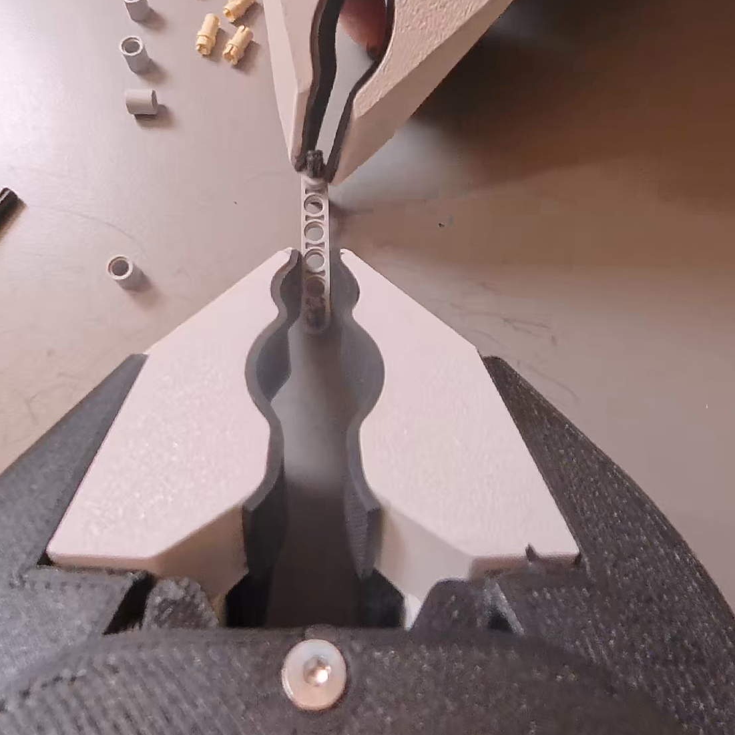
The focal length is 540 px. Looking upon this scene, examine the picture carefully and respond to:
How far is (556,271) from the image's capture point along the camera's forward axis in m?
0.160

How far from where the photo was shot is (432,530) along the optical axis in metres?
0.071

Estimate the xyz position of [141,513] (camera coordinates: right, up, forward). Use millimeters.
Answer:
(-29, -18, 69)

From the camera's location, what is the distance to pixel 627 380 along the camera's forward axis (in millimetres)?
157

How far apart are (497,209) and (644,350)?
5.7 cm

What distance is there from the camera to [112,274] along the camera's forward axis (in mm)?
142

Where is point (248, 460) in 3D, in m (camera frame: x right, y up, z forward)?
(-0.017, -0.013, 0.077)

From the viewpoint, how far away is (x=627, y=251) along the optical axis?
16.3 centimetres

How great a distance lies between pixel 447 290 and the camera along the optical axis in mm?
156

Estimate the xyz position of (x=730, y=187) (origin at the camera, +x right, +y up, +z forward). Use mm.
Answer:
(109, 56, 169)

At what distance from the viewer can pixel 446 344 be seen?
0.332 ft

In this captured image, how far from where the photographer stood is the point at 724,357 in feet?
0.526

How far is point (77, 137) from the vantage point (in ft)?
0.497
